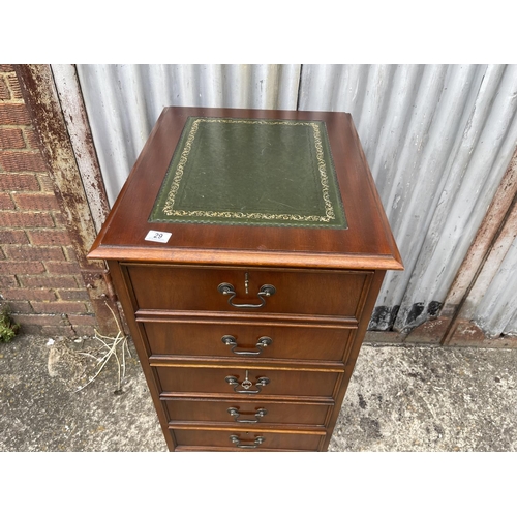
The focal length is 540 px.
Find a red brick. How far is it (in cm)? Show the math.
Position in the image: (48, 281)
Edge pixels: (18, 279), (77, 282)
Size in the image = √((77 - 18)² + (282 - 279)²) = 59 px
Real size ≈ 19.4 cm
Distance from the camera = focal length · real size / size in the image = 540 · 19.4 / 59 = 177.6 cm
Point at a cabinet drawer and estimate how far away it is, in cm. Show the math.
Position in the image: (281, 302)
Edge pixels: (132, 285), (364, 294)
Size in the image = √((364 - 132)² + (294 - 285)²) = 232 px
Real size ≈ 46.0 cm
Distance from the camera = focal length · real size / size in the image = 540 · 46.0 / 232 = 107.1 cm
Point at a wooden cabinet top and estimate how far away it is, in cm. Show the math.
Position in the image: (249, 194)
Edge pixels: (119, 194), (376, 194)
Size in the image = 376 - 119 = 257 px
Real size ≈ 52.7 cm
Distance from the camera = focal length · real size / size in the image = 540 · 52.7 / 257 = 110.7 cm
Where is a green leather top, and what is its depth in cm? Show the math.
Position in the image: (250, 175)
Edge pixels: (165, 175), (335, 175)
Size in the image = 335 - 165 = 170 px
Real size ≈ 36.2 cm
Distance from the camera = focal length · real size / size in the image = 540 · 36.2 / 170 = 115.0 cm
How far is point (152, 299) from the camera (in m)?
1.10
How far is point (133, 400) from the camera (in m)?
1.75
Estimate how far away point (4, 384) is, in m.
1.77
